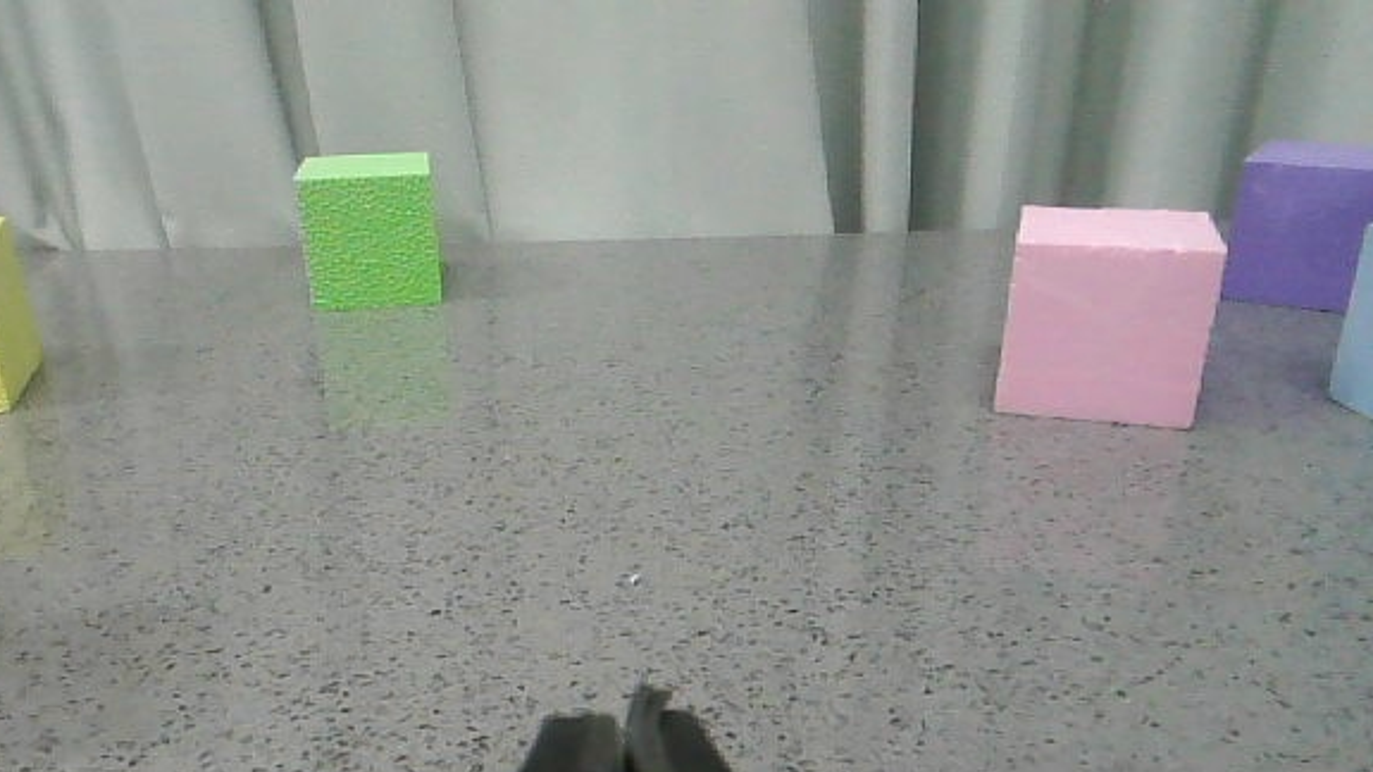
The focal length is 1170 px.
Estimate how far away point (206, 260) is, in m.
0.648
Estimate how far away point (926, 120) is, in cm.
67.4
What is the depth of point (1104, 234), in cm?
38.9
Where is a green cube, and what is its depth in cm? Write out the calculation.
Position in the image: (363, 203)
Edges: (304, 234), (435, 226)
Apparent size = sqrt((435 - 304)^2 + (234 - 226)^2) = 131 px
Actual size: about 5.9 cm
Distance = focal length * actual size / apparent size = 1170 * 5.9 / 131 = 52.7 cm
